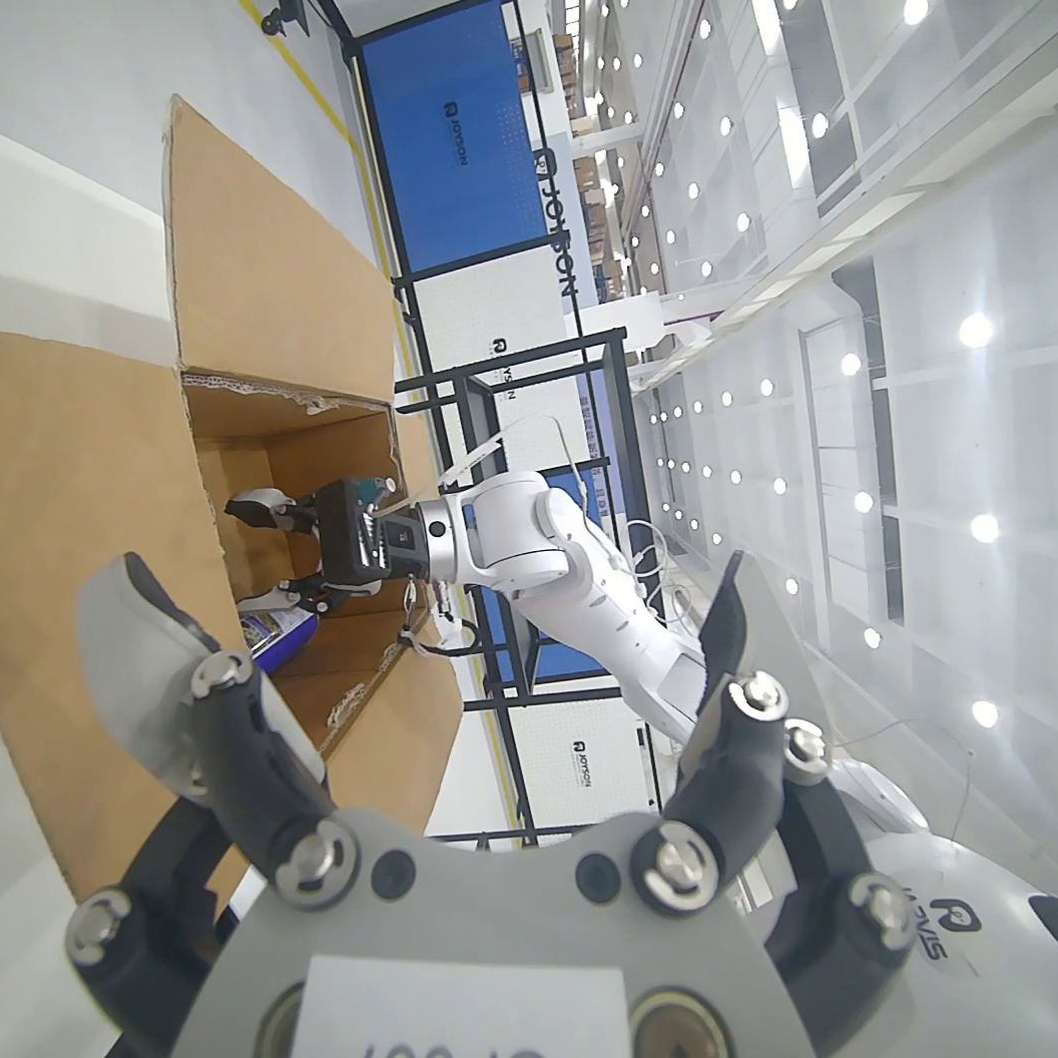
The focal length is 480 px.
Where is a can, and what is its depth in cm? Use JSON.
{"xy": [280, 638], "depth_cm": 40.7}
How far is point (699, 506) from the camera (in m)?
6.260
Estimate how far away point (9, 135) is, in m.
0.841
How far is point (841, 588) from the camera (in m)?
4.725
